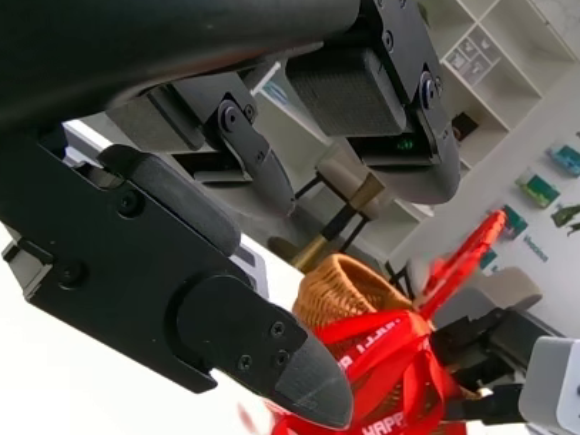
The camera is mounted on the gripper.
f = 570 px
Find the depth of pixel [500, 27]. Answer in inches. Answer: 150.8 in, roughly.
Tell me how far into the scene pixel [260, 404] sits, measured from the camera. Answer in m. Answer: 0.441 m from the camera.
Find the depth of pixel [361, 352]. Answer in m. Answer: 0.409 m.
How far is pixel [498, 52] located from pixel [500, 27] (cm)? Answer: About 17.1 cm apart.
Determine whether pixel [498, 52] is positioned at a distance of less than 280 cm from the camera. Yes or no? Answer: no
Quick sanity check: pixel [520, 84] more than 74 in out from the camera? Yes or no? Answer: yes
